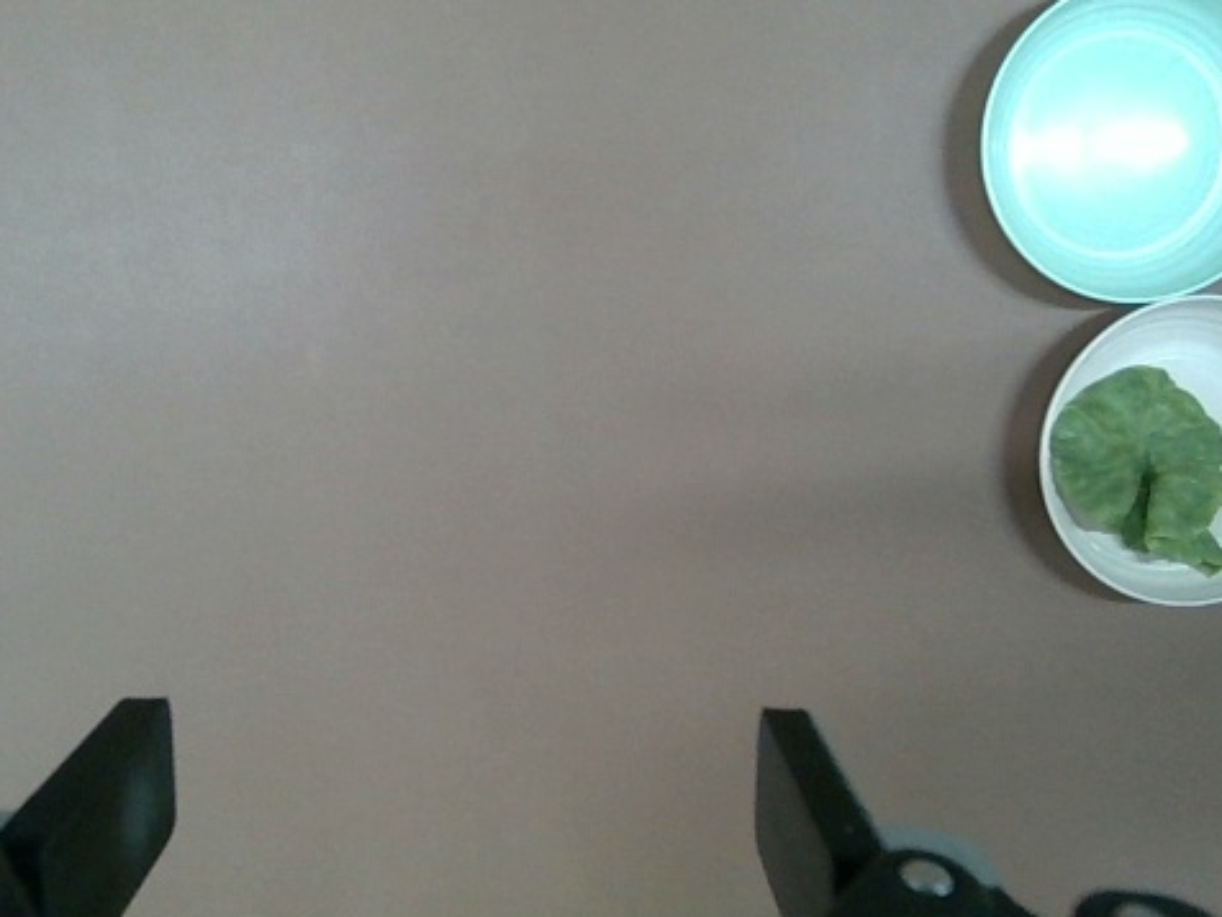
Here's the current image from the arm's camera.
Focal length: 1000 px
### Could you work out the distance between the mint-green plate at [1146, 101] and the green lettuce leaf at [1141, 479], in inches? Just the number.
9.4

### Find the true width of the green lettuce leaf. I need it in inches. Just the number.
4.1

